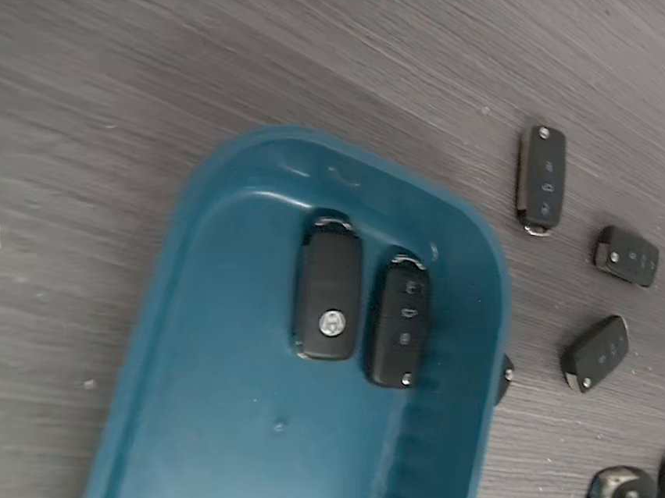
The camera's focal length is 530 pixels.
the black car key at <327, 301> observed depth:
0.265 m.
the black car key at <327, 301> major axis length:
0.069 m.
object width the black car key at <327, 301>:
0.033 m.
